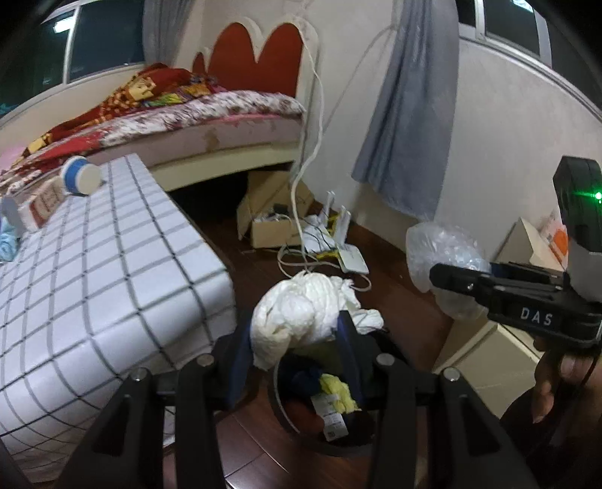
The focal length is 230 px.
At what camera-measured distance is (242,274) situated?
768 millimetres

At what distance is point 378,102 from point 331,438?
0.852 metres

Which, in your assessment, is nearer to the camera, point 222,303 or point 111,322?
point 111,322

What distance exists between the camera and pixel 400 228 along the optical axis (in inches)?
32.21

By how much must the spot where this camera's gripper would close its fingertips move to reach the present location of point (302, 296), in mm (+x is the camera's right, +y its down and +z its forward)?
(5, -14, -14)

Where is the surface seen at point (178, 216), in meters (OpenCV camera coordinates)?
(-0.122, -0.042, 0.220)

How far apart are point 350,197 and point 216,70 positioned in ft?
4.172

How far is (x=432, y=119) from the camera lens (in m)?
0.431

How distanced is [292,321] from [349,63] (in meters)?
0.972

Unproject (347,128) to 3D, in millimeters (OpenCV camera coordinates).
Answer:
(211, -510, 798)

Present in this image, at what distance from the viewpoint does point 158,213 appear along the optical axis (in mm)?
225

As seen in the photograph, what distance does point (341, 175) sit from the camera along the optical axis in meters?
0.920

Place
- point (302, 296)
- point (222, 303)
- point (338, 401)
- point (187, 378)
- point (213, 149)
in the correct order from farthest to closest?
point (213, 149), point (338, 401), point (222, 303), point (302, 296), point (187, 378)

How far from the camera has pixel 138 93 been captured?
2.773 feet

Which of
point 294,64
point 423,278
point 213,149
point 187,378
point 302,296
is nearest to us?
point 187,378

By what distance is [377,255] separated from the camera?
908 millimetres

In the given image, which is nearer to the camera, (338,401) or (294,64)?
(338,401)

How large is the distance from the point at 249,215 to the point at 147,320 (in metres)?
0.787

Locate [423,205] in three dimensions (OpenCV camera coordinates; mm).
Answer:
(355, -141, 548)

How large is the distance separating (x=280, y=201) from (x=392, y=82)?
28.08 inches

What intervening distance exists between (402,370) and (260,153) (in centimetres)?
90.1

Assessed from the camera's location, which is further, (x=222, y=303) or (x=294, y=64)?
(x=294, y=64)

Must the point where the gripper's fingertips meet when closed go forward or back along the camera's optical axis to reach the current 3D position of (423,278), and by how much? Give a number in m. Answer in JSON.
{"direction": "forward", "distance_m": 0.029}

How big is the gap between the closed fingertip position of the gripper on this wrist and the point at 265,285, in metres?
0.623

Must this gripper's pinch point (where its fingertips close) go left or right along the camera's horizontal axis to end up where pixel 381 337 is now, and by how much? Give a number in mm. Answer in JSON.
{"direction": "right", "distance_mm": 154}

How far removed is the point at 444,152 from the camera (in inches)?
18.38

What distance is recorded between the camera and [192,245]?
0.615 feet
